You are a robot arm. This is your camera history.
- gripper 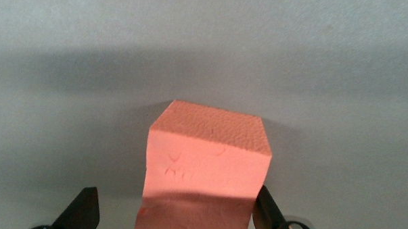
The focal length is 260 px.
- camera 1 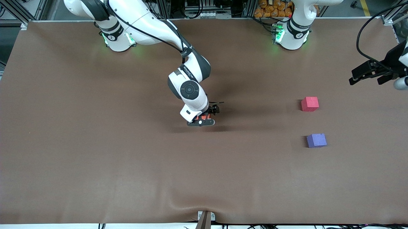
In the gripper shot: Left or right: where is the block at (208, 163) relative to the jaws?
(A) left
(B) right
(B)
